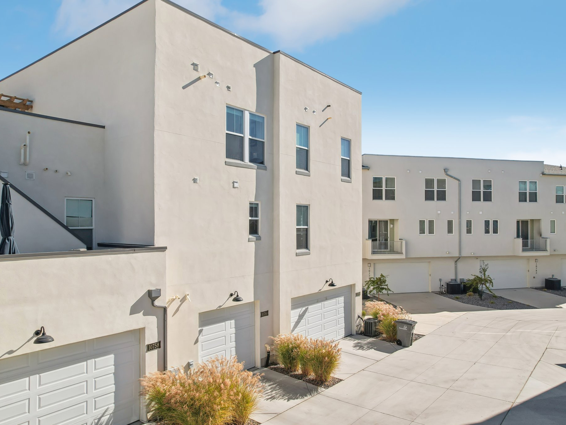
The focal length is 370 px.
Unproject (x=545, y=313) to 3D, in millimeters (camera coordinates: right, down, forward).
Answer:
(13664, 5244, 18499)

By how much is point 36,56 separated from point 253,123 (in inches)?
326

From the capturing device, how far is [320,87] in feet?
44.4

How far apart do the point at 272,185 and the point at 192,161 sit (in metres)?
3.05

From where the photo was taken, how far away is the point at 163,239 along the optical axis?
8876 millimetres

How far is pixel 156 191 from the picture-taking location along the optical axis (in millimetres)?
8819

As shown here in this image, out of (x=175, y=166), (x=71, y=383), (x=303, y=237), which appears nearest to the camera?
(x=71, y=383)

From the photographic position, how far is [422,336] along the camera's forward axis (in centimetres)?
1460

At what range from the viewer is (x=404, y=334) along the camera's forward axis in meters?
13.2

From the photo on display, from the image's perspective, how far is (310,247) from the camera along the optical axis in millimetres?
12886

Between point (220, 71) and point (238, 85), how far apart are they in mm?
693

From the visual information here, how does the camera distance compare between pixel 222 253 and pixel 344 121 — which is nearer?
pixel 222 253

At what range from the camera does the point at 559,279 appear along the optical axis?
26363mm

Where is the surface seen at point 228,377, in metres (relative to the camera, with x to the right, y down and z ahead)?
(-1.17, 3.56, 7.93)

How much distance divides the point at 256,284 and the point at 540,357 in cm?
968

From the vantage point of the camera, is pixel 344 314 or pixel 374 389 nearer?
pixel 374 389

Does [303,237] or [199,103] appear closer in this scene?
[199,103]

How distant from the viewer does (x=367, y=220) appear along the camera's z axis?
77.7 ft

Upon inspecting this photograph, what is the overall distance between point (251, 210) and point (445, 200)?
18.2 metres

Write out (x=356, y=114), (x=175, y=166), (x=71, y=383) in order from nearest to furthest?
1. (x=71, y=383)
2. (x=175, y=166)
3. (x=356, y=114)

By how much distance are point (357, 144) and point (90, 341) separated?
11.8 meters

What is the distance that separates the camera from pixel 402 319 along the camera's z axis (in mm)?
13848

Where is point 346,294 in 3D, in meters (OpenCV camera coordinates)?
(2.65, 3.38, 15.00)
